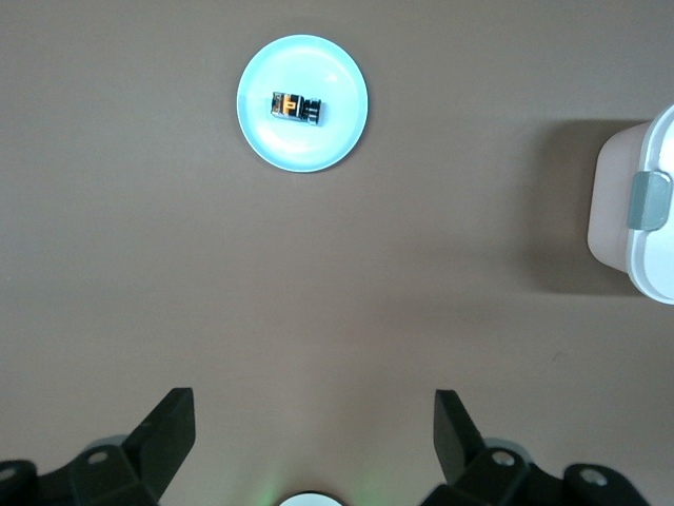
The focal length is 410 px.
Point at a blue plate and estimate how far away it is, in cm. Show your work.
Pixel: (308, 65)
Edge pixels: (302, 35), (302, 171)
Apparent size = 171 − 35 = 136 px
Physical size ≈ 18.5 cm
Depth = focal length × physical size ÷ apparent size = 410 × 18.5 ÷ 136 = 55.8 cm
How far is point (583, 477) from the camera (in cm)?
9.8
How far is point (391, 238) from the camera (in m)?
0.620
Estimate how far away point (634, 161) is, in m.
0.481
